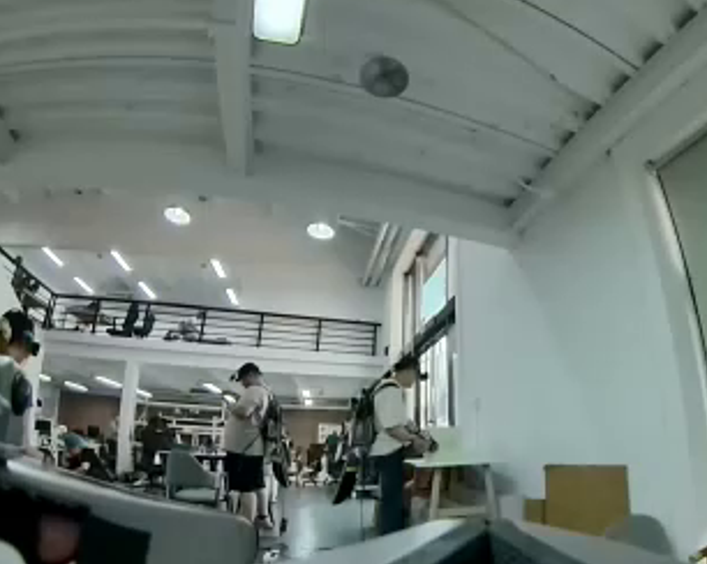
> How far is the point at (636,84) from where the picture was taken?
It's 131 centimeters away.
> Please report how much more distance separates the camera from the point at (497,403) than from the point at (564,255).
Close to 53 centimeters.
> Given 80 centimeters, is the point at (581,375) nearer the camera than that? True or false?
False
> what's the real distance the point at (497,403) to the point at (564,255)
I get 127 centimeters.
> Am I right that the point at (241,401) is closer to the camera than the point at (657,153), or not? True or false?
False
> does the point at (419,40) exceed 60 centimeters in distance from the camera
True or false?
True
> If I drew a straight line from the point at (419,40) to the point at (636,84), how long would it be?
I'd say 111 centimeters.
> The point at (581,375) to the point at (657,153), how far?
Straight line: 131 centimeters.
